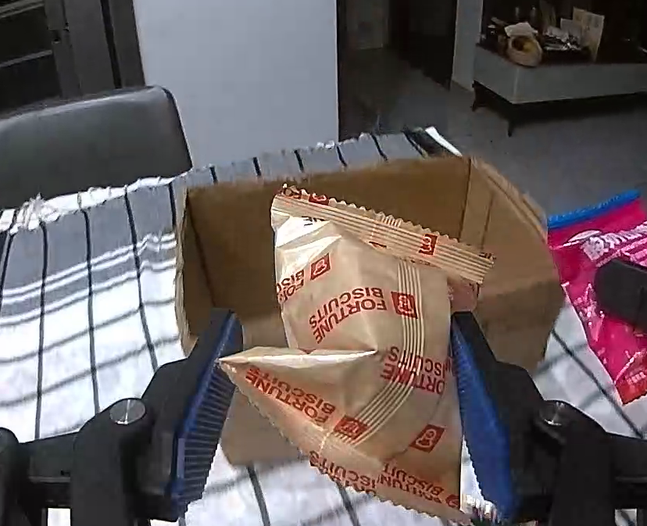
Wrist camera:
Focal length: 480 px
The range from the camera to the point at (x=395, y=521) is 29.5 centimetres.
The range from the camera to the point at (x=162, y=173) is 67.3 centimetres.
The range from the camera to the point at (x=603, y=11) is 215.7 centimetres.
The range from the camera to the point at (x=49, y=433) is 34.1 centimetres.
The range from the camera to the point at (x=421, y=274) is 11.3 centimetres.
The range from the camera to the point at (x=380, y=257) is 11.4 centimetres.
